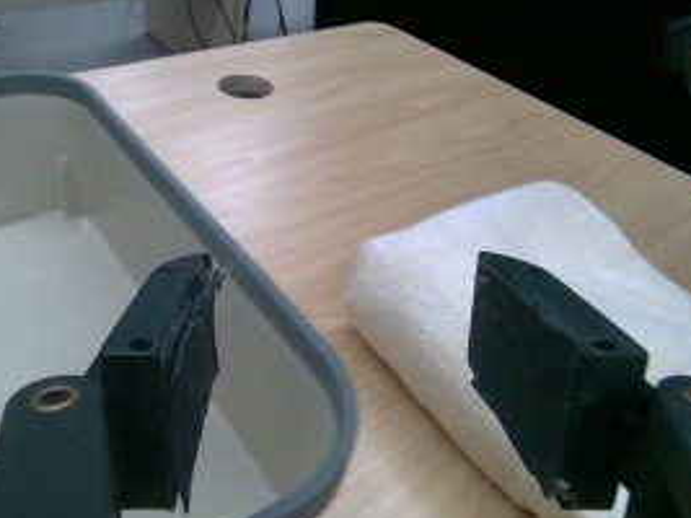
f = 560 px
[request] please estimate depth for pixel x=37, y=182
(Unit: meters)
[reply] About 0.307 meters.
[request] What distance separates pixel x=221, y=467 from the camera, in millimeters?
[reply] It's about 228 millimeters away.
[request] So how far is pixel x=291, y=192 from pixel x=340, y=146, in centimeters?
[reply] That's roughly 7.9 centimeters.
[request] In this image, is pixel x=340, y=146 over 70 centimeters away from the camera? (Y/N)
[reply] N
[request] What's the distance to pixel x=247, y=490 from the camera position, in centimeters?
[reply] Its depth is about 22.3 centimeters.
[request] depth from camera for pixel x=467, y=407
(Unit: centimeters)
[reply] The depth is 23.1 centimeters.
